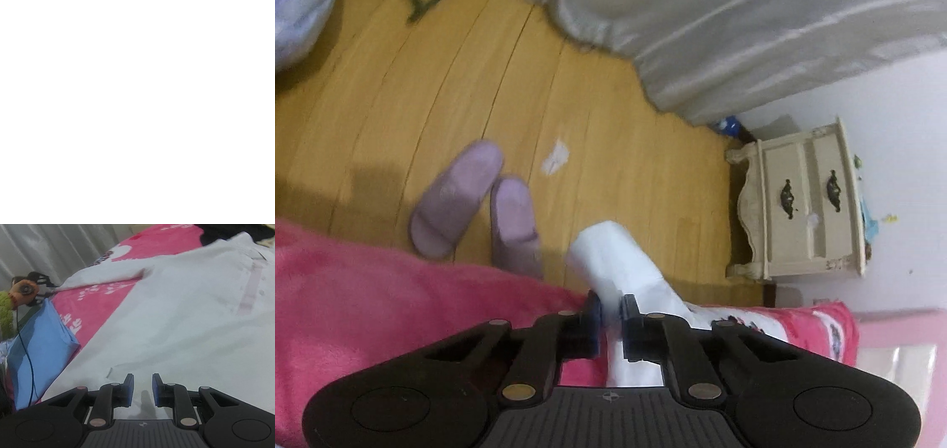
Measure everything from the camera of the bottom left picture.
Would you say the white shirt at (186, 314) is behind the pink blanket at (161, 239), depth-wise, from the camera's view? No.
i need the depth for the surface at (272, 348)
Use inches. 5.9 inches.
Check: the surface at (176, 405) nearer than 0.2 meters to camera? Yes.
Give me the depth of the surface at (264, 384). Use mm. 132 millimeters.
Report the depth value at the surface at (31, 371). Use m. 0.301 meters.
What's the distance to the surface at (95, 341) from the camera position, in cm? 27.5 centimeters.
